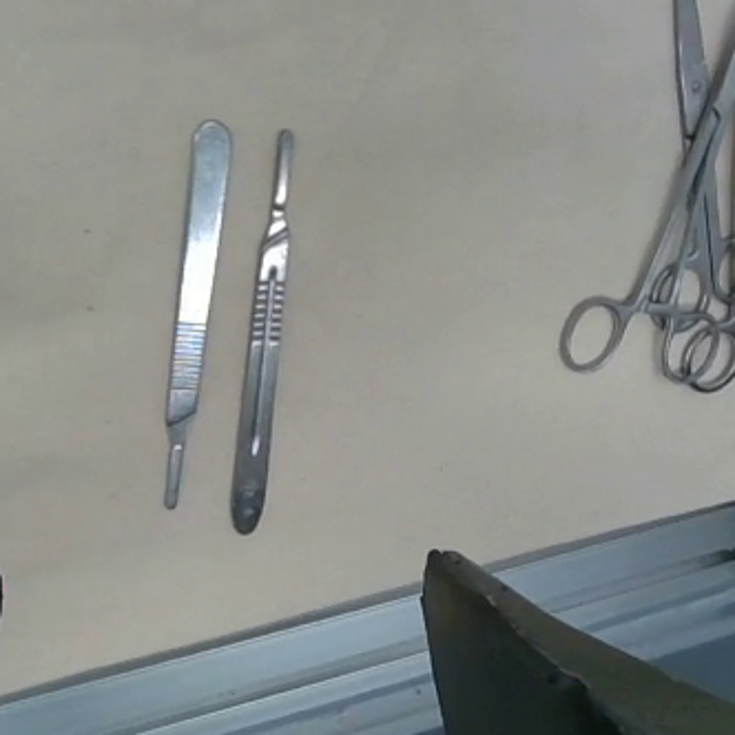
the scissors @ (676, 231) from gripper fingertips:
10.0 inches
